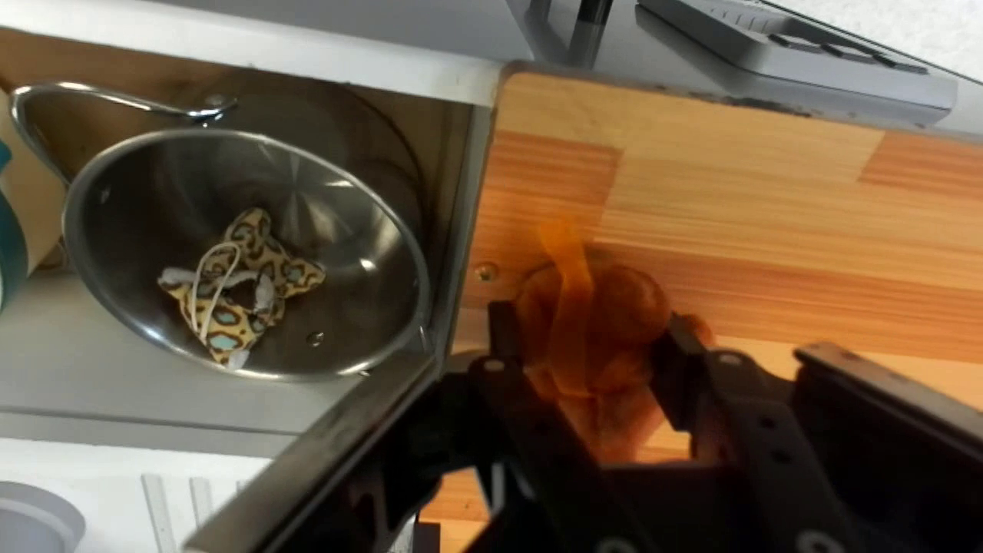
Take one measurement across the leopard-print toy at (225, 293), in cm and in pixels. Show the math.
True size ≈ 5.1 cm
Opposite edges: (189, 330), (279, 240)
Size in pixels = √((279 - 189)² + (330 - 240)²) = 127 px
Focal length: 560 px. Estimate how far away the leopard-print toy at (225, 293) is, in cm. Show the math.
Depth = focal length · true size / size in pixels = 560 · 5.1 / 127 = 22.5 cm
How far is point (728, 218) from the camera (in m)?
0.151
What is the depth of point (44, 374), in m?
0.229
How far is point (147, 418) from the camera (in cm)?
22.1
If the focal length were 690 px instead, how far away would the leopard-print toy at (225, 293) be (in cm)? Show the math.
Depth = focal length · true size / size in pixels = 690 · 5.1 / 127 = 27.7 cm
